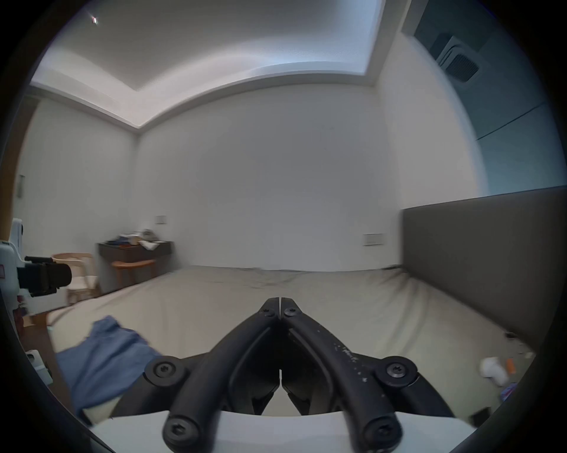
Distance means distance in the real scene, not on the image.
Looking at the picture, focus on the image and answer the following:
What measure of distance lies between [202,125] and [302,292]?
1906 millimetres

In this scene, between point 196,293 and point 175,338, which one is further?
point 196,293

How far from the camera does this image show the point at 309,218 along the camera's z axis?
135.8 centimetres

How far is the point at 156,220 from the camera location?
165.3 cm

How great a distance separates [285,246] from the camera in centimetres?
139.7

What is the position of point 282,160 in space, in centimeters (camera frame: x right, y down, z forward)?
(-0.8, -57.1, 138.0)

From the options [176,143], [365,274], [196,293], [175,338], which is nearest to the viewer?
[175,338]

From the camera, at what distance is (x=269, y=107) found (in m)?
1.381

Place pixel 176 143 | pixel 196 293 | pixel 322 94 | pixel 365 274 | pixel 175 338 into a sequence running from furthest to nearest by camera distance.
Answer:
pixel 176 143, pixel 322 94, pixel 365 274, pixel 196 293, pixel 175 338

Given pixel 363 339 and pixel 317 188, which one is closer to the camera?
pixel 363 339

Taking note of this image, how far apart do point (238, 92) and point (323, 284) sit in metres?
2.031

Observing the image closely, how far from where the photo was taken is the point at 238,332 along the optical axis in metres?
0.067

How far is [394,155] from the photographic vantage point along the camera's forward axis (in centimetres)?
121.1

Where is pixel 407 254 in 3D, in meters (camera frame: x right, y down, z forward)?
(0.974, 0.221, 1.072)

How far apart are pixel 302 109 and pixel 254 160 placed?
0.681 meters

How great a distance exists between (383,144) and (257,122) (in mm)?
1193

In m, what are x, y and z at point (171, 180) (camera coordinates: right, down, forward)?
(-1.285, -0.525, 1.596)

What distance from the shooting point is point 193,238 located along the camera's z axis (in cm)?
155.8

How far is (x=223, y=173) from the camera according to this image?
147.3cm

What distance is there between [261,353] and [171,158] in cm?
219.6

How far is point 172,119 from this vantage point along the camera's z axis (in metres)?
1.592

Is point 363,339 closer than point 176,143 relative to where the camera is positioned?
Yes

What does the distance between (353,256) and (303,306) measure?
0.732 m
